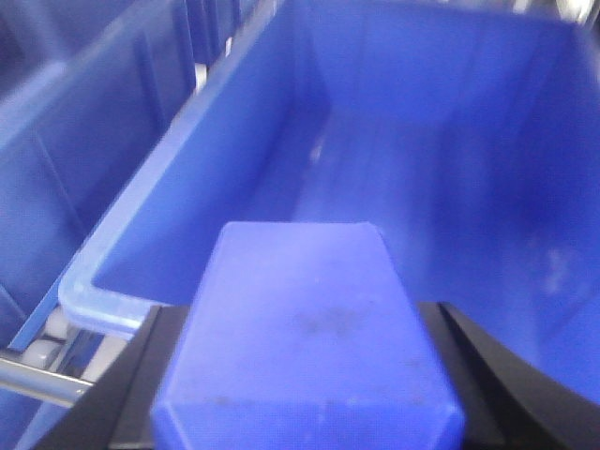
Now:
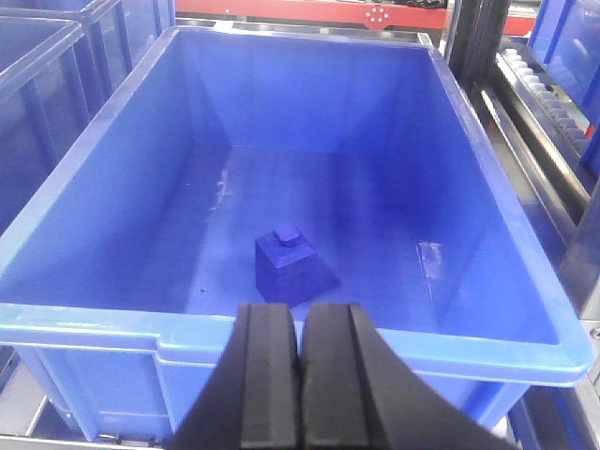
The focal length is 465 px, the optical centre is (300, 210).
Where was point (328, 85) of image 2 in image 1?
[449, 51]
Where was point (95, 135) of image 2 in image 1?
[200, 106]
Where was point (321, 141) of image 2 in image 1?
[430, 111]
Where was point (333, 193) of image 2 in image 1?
[437, 174]
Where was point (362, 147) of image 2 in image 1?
[477, 122]
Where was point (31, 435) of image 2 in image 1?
hidden
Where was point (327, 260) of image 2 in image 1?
[422, 251]
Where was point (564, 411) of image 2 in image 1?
out of view
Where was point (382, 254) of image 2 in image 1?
[484, 253]
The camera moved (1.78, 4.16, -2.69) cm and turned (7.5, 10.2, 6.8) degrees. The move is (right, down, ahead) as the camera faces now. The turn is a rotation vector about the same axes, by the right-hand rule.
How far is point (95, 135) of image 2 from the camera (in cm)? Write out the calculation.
In image 1: (200, 106)
Lens distortion: small
With the camera's turn undone = (200, 106) rotated by (-7.5, -10.2, -6.8) degrees = (103, 182)
Shift in y = 182 - 135 = 47 px
Pixels from centre = 182 - 210 = -28 px
Depth = (focal length * move down - pixels from centre * move ahead) / shift = (465 * 4.16 - (-28) * (-2.69)) / 47 = (1934.4 - 75.32) / 47 = 1859.08 / 47 = 39.6 cm
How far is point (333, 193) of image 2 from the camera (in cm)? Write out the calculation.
In image 1: (437, 174)
Lens distortion: small
With the camera's turn undone = (437, 174) rotated by (-7.5, -10.2, -6.8) degrees = (349, 225)
Shift in y = 225 - 193 = 32 px
Pixels from centre = 225 - 210 = 15 px
Depth = (focal length * move down - pixels from centre * move ahead) / shift = (465 * 4.16 - 15 * (-2.69)) / 32 = (1934.4 - (-40.35)) / 32 = 1974.75 / 32 = 61.7 cm
